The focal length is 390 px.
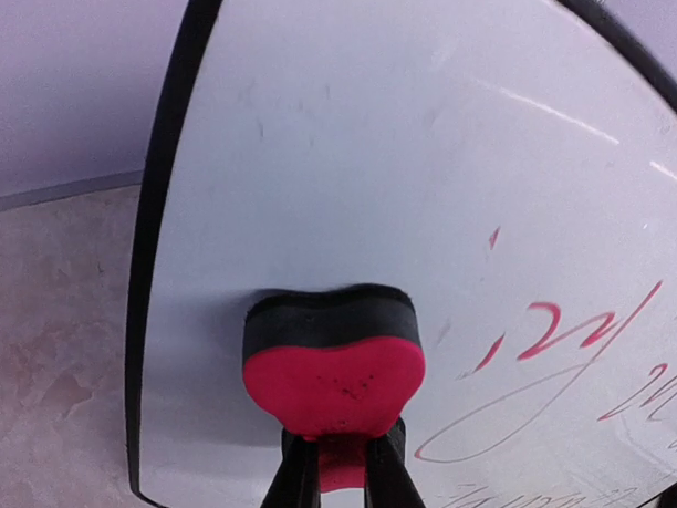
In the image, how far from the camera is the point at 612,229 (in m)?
0.077

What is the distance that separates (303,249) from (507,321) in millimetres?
54

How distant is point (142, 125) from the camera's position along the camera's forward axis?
0.351 metres

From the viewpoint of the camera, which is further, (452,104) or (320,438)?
(320,438)

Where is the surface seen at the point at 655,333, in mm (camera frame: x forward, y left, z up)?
(98, -106, -26)

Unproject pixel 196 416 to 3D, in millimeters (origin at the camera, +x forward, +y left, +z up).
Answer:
(112, 45, -52)

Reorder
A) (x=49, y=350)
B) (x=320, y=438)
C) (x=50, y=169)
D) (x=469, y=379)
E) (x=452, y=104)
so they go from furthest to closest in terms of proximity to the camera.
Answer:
(x=50, y=169)
(x=49, y=350)
(x=469, y=379)
(x=320, y=438)
(x=452, y=104)

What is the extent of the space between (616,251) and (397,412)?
6.7 centimetres

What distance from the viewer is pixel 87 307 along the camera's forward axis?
10.66 inches

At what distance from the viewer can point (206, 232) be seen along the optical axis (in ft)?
0.250

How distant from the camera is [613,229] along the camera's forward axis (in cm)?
7.8

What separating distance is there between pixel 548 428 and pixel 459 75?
0.424 ft

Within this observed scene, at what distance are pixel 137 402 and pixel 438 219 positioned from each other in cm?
10.7

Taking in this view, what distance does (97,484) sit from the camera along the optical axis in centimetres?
19.9

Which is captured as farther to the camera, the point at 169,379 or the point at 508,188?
the point at 169,379

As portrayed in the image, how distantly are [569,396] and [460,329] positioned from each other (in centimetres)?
6.1

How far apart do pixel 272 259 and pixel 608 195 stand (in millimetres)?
76

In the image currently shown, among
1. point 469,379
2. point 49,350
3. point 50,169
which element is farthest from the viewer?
point 50,169

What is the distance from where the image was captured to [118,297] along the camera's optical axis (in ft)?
0.947

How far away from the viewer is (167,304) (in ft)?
0.282

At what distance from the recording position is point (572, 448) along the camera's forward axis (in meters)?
0.135

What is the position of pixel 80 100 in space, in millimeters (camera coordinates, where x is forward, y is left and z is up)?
(284, 235, 141)

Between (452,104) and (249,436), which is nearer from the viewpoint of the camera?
(452,104)
